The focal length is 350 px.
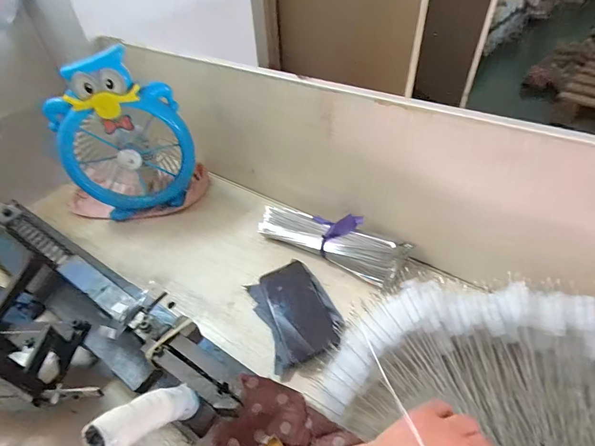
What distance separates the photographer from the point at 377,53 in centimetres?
202.1

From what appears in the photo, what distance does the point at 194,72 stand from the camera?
2.146ft

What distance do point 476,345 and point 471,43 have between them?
7.003 ft

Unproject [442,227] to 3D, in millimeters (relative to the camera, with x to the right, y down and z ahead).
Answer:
(222, 6, 543)

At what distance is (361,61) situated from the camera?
2.033m

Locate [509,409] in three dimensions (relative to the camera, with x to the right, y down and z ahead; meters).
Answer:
(0.250, 0.219, 0.418)

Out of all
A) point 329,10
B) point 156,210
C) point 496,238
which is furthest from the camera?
point 329,10

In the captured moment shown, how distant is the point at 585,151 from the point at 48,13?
1125 millimetres

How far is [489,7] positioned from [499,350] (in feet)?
6.960

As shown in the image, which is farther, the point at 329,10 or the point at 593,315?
the point at 329,10

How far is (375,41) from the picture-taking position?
1968mm

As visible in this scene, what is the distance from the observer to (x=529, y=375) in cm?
43.0

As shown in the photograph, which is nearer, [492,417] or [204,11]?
[492,417]

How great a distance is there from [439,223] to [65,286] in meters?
0.616

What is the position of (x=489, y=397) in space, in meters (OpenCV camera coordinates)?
(0.229, 0.209, 0.424)

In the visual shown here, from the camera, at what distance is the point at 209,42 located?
1.381 m

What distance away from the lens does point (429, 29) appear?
2032 mm

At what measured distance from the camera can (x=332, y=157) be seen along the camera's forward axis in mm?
594

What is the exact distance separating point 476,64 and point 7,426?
253.9 cm

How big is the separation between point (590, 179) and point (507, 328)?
202mm

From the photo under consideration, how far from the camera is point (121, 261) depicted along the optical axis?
26.80 inches

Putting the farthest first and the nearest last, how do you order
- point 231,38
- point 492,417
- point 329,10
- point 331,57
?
point 331,57
point 329,10
point 231,38
point 492,417

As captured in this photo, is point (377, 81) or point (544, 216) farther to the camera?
point (377, 81)
